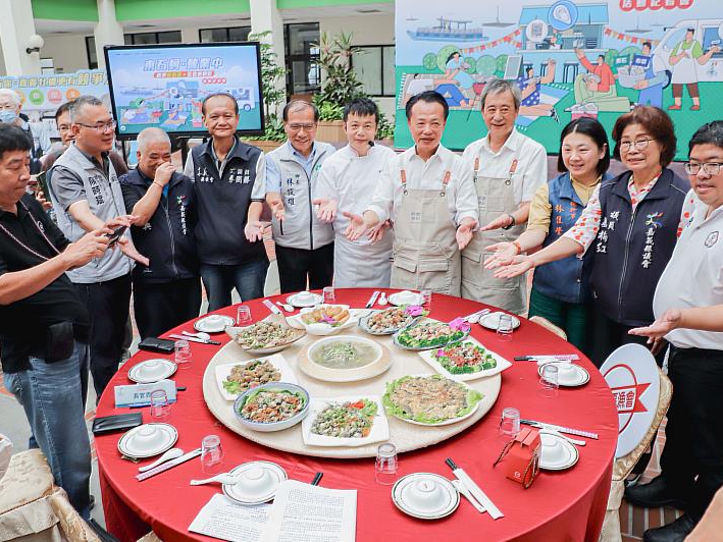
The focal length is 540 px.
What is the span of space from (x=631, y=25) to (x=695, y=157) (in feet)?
19.1

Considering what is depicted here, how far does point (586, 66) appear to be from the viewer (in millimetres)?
7259

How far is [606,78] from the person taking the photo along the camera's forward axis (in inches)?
283

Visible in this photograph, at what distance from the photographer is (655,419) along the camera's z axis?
2214 mm

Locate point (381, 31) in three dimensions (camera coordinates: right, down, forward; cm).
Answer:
(55, -641, 1441)

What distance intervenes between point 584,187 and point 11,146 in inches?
112

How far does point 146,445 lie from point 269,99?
9738 millimetres

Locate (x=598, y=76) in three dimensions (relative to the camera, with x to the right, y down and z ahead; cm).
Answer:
(319, -262, 722)

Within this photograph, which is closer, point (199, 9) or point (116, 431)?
point (116, 431)

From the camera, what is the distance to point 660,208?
8.72 ft

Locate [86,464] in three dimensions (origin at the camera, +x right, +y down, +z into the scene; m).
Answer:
(-1.28, 0.90, 2.54)

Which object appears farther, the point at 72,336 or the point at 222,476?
the point at 72,336

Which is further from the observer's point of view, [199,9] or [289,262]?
[199,9]

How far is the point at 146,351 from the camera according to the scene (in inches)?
105

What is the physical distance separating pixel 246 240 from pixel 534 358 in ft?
6.80

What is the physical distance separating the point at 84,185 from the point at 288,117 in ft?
4.63

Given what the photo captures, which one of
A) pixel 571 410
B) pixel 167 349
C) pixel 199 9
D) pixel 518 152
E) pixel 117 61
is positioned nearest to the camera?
pixel 571 410

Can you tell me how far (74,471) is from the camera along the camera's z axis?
8.27ft

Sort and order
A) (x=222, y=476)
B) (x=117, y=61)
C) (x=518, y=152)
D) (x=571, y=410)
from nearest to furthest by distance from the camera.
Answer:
(x=222, y=476)
(x=571, y=410)
(x=518, y=152)
(x=117, y=61)

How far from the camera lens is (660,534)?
8.35ft

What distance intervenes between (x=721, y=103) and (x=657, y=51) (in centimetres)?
104

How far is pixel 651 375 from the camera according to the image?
2346 millimetres

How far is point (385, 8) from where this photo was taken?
12.1 m
